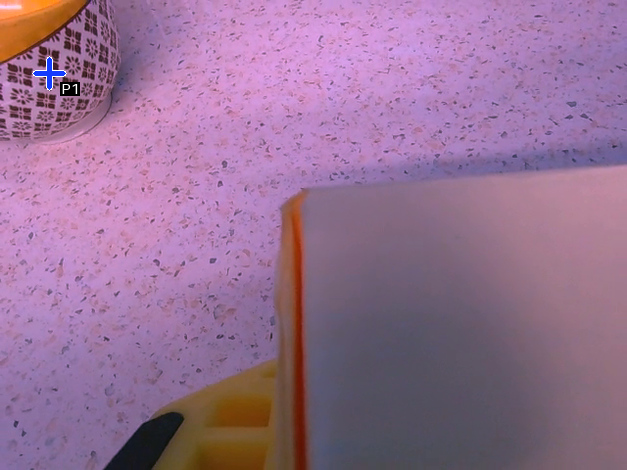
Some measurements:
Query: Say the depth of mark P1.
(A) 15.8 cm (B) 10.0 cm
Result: (A) 15.8 cm
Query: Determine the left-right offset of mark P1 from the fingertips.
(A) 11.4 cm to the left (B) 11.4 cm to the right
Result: (A) 11.4 cm to the left
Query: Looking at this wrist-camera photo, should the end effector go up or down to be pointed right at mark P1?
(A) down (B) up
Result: (B) up
